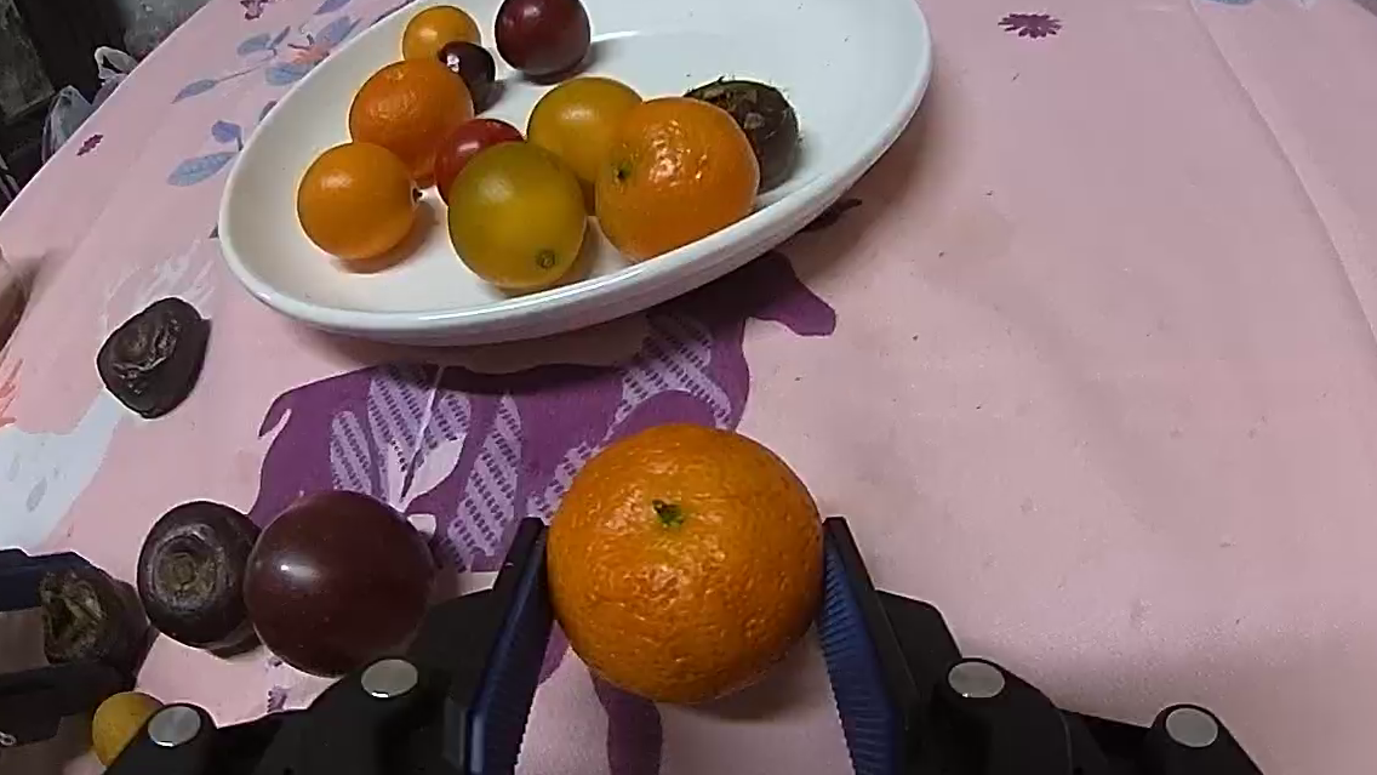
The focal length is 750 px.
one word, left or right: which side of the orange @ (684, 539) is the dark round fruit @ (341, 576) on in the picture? left
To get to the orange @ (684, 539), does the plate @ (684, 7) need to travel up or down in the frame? down
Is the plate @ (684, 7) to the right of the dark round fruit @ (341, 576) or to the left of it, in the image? right
